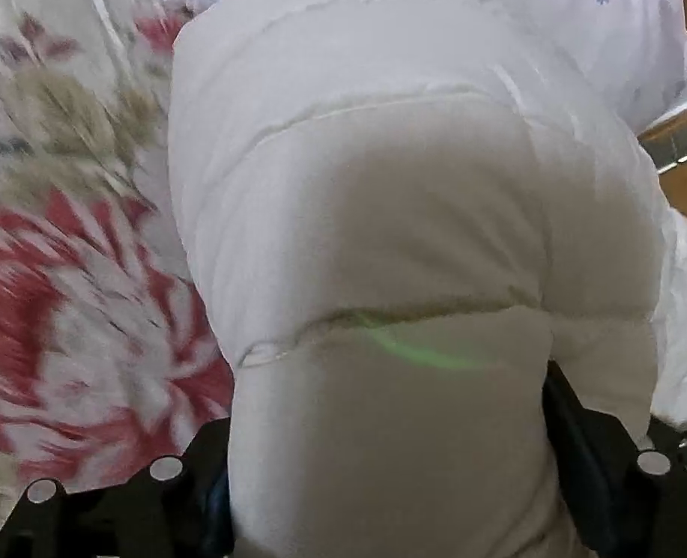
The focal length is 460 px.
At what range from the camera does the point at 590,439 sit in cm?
8.0

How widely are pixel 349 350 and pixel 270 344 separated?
0.015m

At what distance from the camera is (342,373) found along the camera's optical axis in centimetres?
8.1

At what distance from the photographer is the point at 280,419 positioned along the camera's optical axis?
0.265 ft

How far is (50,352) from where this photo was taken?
0.123 m

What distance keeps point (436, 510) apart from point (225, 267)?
0.213ft

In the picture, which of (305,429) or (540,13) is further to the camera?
(540,13)

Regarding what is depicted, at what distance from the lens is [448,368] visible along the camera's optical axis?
0.085 meters

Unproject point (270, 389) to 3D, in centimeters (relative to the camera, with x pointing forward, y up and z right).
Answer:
(8.4, -2.0, -1.4)

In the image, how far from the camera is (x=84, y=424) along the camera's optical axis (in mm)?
123

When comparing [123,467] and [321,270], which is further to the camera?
[123,467]

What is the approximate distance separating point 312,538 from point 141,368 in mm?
96

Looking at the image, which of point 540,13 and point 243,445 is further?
point 540,13

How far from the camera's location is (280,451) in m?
0.079

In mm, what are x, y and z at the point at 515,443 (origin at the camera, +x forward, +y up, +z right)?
(85, -34, 34)

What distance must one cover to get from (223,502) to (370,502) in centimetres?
2.9

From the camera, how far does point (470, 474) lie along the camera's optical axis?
0.264 ft

